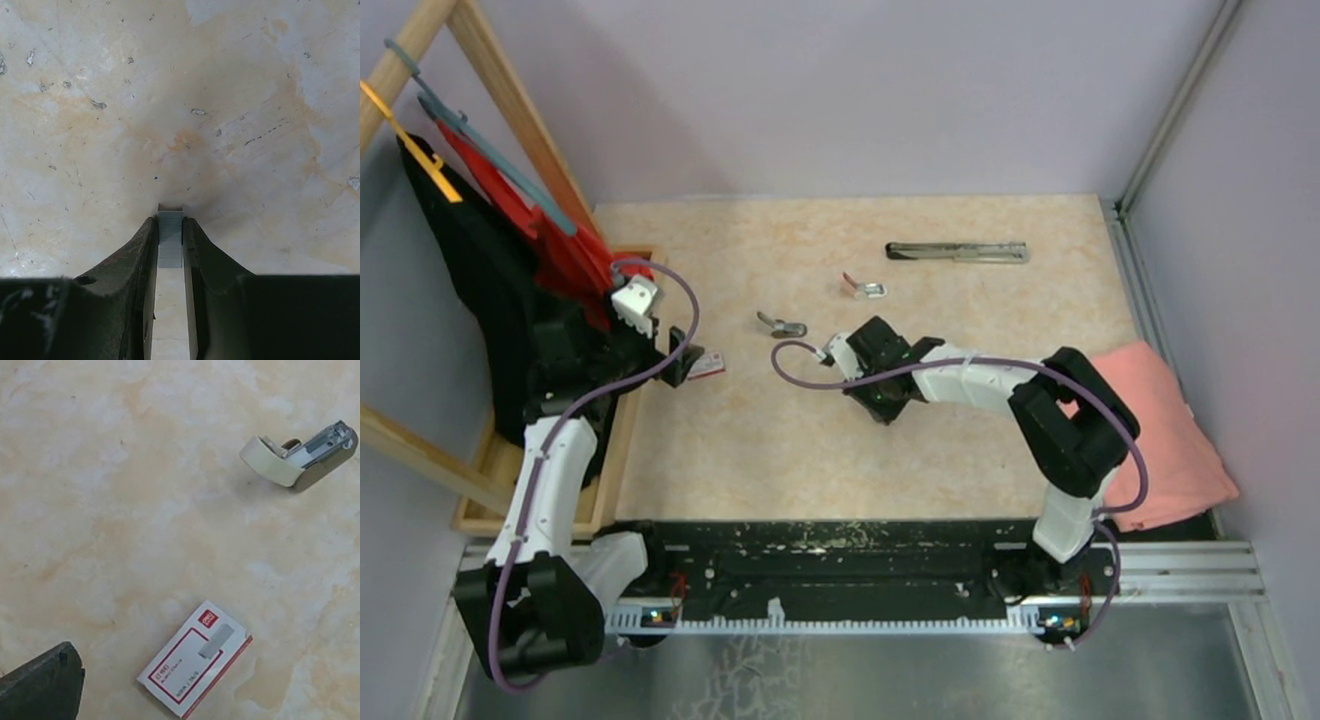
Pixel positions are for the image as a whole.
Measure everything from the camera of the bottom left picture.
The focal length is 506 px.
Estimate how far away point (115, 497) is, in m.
0.367
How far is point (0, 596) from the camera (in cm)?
34.8
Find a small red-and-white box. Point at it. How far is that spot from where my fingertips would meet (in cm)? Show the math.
Where the fingertips would meet: pixel (229, 658), depth ≈ 14.9 cm
Small red-and-white box: pixel (194, 660), depth ≈ 31.6 cm
Ahead = object depth - fingertip depth = 31.6 - 14.9 = 16.7 cm
Right of the fingertips ≈ -2.1 cm
Down from the fingertips ≈ 2.3 cm
Distance = √(ahead² + right² + down²) = √(16.7² + (-2.1)² + 2.3²) = 17.0 cm
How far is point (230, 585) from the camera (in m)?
0.342
